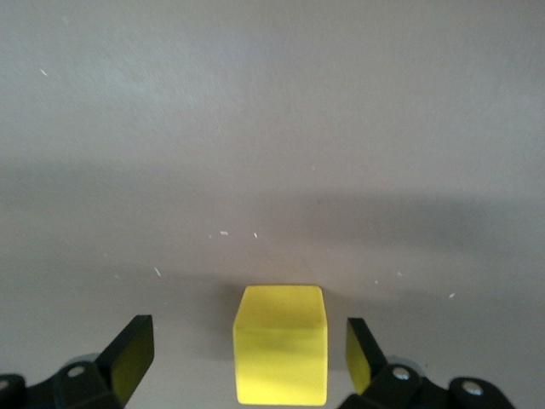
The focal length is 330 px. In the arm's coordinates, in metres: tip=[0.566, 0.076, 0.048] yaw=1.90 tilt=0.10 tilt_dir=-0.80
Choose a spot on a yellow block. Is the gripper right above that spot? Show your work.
Yellow block: pixel (281, 323)
Spot straight below the gripper: (257, 308)
Gap right in the image ≈ 0.014 m
Gap up in the image ≈ -0.005 m
Image right, in the arm's axes = (cos(yaw), sin(yaw)) = (cos(1.90), sin(1.90)) = (-0.323, 0.946)
Image up, in the arm's axes = (-sin(yaw), cos(yaw)) = (-0.946, -0.323)
Move = gap right × image right + gap up × image up = 0.014 × (-0.323, 0.946) + (-0.005) × (-0.946, -0.323) = (0.000, 0.015) m
New position = tip + move = (0.566, 0.076) + (0.000, 0.015) = (0.566, 0.091) m
Length of the move = √(0.000² + 0.015²) = 0.015 m
Lined up (within 0.02 m)? 0.015 < 0.02, so yes
